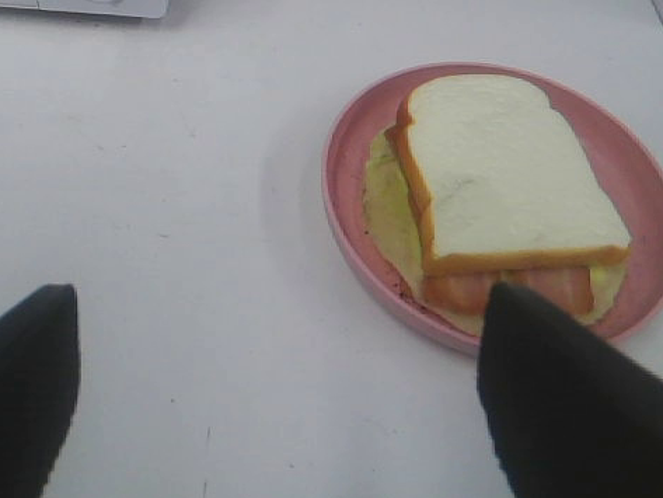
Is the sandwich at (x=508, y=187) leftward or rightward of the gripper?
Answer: right
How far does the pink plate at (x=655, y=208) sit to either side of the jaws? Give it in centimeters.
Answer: right by 22.7 cm
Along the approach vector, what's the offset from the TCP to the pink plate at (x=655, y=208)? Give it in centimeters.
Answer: 27.3 cm
